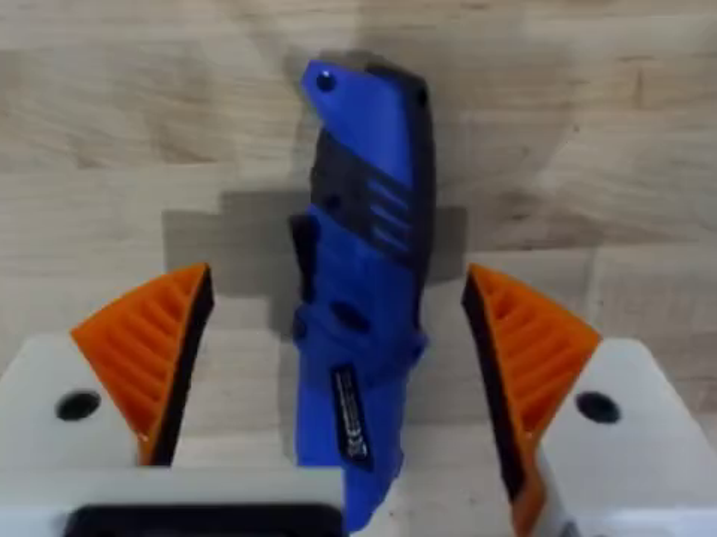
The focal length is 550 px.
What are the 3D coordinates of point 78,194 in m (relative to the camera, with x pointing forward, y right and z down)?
(0.229, -0.122, -0.032)

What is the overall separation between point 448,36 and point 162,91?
4.64 inches

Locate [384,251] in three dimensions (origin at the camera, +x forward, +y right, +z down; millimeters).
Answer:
(208, 10, -7)

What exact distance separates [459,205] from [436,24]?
75 millimetres

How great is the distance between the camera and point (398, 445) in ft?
0.809

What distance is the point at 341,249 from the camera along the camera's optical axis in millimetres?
210

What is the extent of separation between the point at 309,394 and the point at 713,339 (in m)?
0.201

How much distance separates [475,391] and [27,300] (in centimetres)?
22.1

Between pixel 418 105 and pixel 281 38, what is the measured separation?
6.4 cm

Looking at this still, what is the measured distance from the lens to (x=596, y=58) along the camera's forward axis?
8.96 inches

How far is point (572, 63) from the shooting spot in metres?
0.227

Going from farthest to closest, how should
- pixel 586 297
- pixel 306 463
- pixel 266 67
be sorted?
1. pixel 586 297
2. pixel 306 463
3. pixel 266 67

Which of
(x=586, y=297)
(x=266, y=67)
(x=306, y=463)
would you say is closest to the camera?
(x=266, y=67)

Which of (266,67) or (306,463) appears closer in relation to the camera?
(266,67)

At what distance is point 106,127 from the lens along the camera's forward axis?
22.0 cm

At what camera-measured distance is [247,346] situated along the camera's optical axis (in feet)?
0.860

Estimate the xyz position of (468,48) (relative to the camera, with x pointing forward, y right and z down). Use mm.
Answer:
(222, 44, -89)

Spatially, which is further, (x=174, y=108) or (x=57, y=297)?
(x=57, y=297)

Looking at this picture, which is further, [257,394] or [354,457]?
[257,394]

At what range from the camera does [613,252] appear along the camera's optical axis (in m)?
0.259

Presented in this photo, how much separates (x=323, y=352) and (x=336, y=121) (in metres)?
0.092

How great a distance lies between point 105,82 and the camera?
0.214 meters

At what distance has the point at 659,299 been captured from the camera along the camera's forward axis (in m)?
0.270
